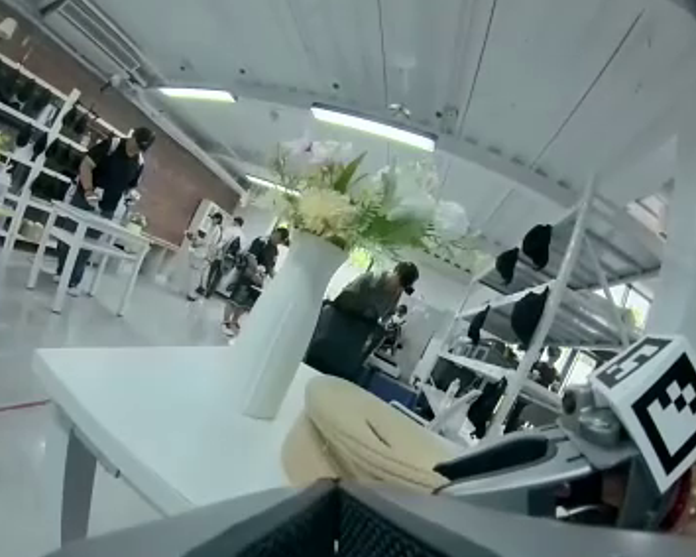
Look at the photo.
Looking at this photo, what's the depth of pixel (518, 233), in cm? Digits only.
382.1

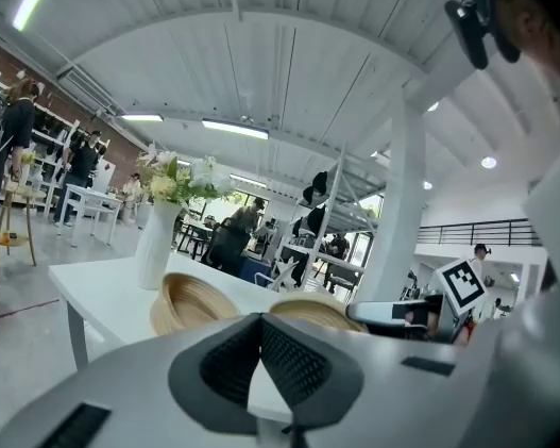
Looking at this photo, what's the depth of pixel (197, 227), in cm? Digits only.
352.4

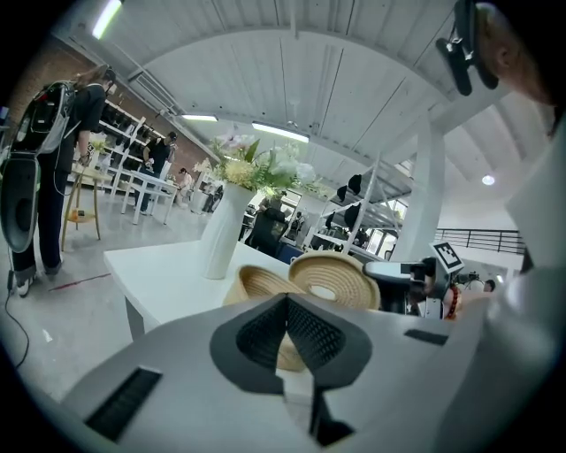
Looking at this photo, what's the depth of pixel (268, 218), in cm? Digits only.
205.0

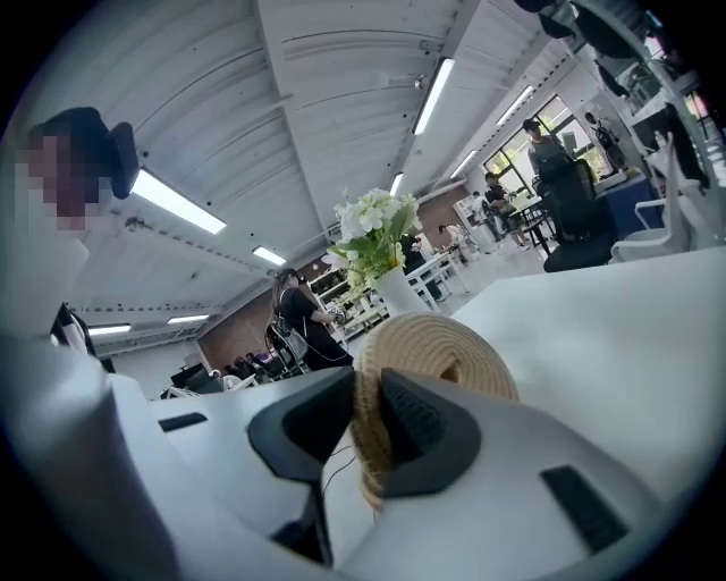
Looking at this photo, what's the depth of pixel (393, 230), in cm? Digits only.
28.6

